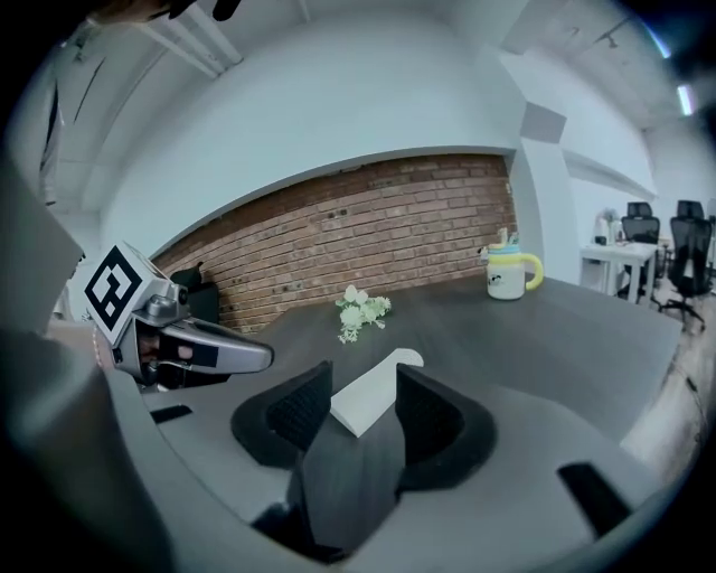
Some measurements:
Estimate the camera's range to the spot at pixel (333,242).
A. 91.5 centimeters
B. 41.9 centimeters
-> A
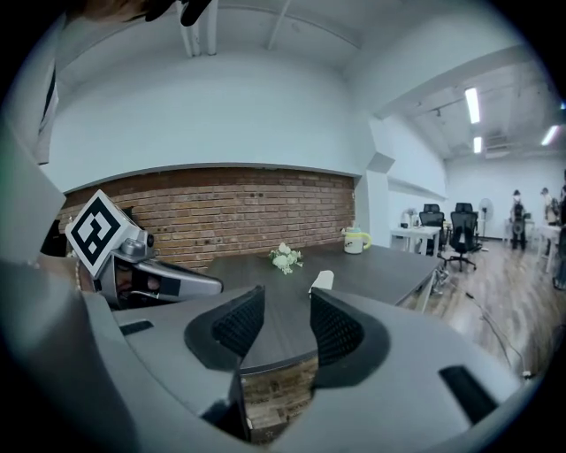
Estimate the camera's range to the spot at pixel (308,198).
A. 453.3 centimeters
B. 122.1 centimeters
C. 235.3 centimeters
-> B
